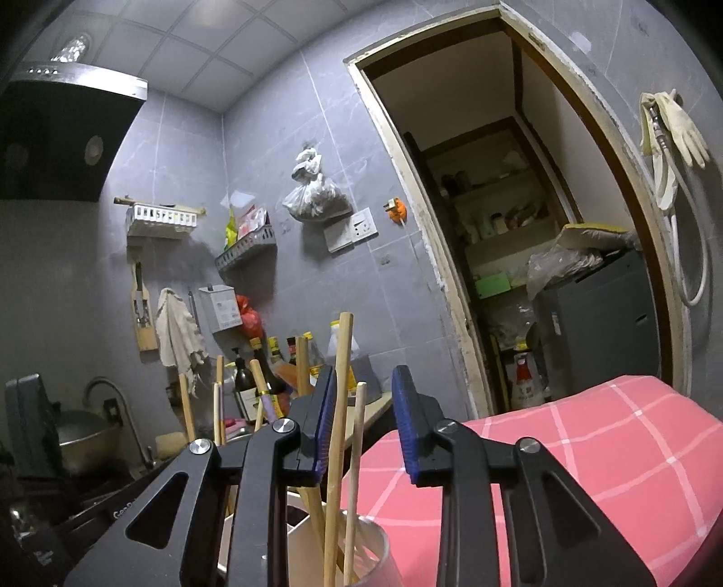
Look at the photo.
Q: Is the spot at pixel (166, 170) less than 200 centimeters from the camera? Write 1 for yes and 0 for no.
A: 1
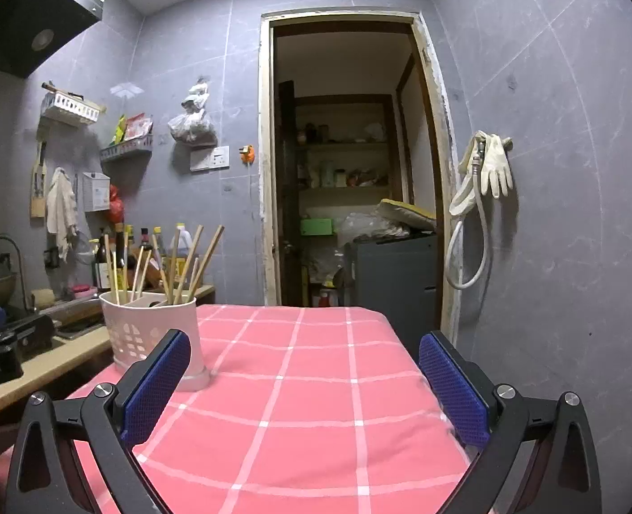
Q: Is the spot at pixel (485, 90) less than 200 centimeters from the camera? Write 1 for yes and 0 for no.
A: 1
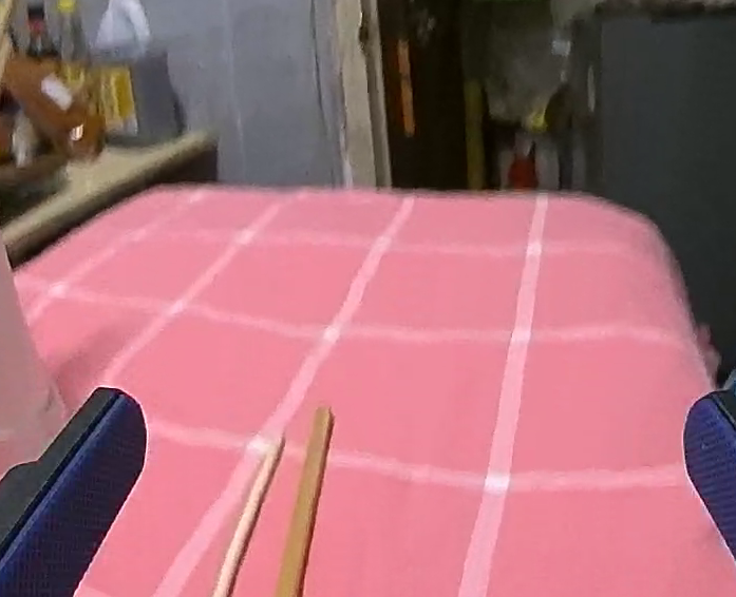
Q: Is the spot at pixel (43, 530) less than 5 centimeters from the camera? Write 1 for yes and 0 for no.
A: 0
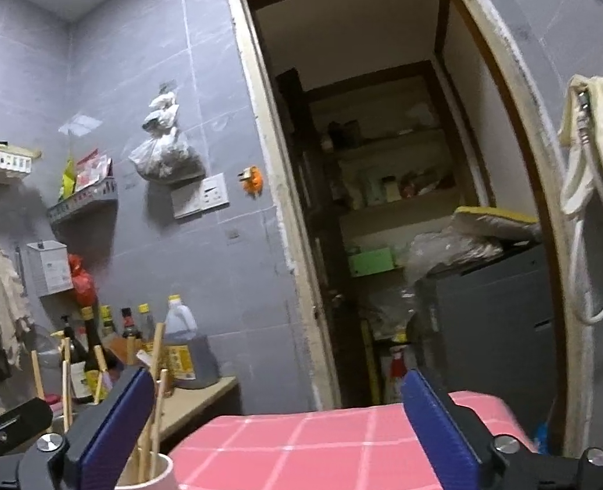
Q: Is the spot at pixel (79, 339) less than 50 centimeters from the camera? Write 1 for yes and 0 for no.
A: 0
